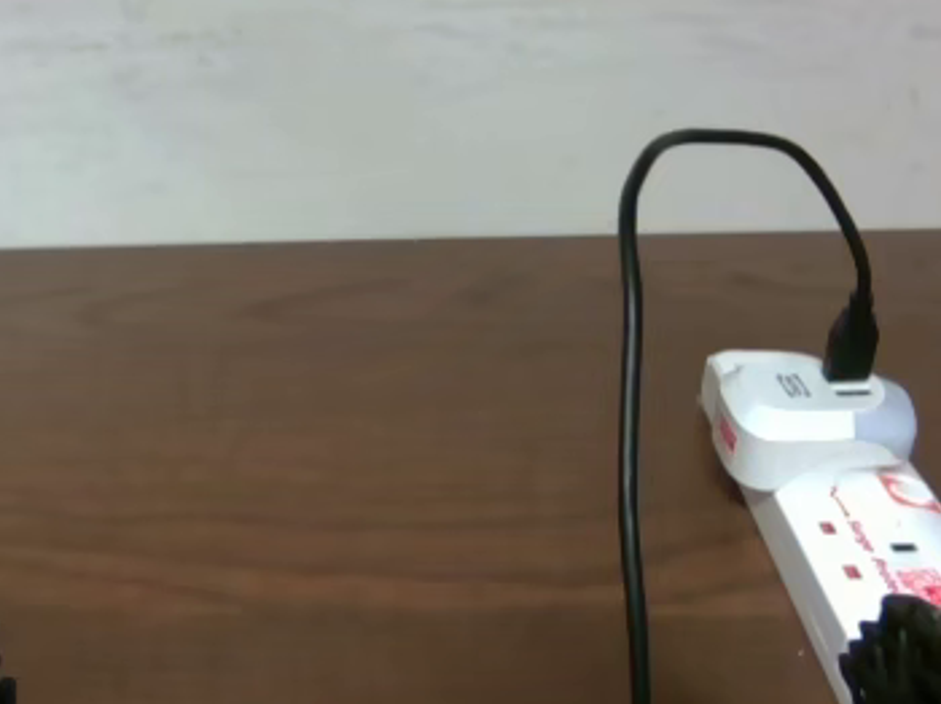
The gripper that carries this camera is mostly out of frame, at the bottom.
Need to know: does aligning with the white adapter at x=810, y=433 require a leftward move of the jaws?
no

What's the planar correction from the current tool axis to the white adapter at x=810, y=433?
right 0.148m, down 0.083m

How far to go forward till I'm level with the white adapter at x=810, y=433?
0.213m

